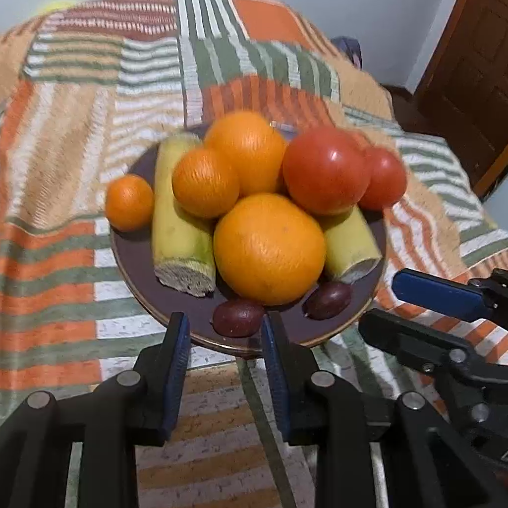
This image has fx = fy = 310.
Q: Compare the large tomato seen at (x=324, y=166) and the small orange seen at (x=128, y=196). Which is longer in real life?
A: large tomato
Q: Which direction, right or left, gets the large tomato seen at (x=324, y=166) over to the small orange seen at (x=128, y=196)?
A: left
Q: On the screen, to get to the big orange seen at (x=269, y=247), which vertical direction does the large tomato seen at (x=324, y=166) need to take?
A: down
